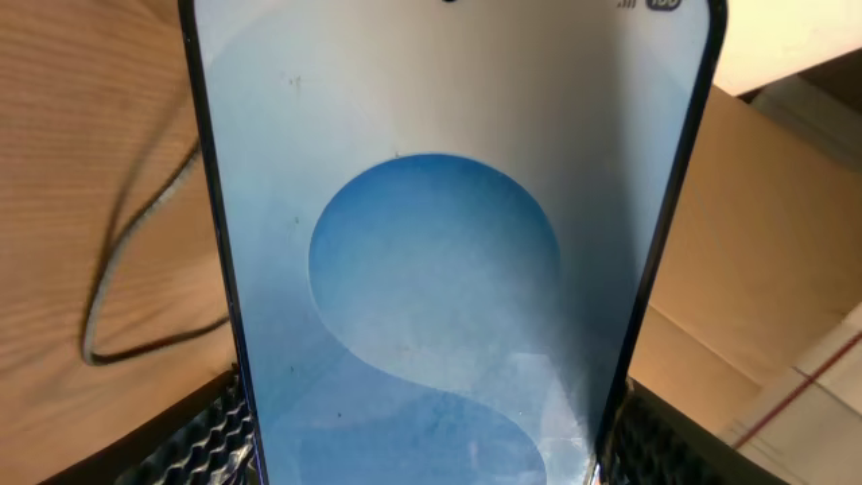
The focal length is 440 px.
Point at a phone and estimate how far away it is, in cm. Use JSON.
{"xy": [447, 139], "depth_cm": 7.0}
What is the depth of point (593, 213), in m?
0.07
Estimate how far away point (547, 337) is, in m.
0.08
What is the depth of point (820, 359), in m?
2.62
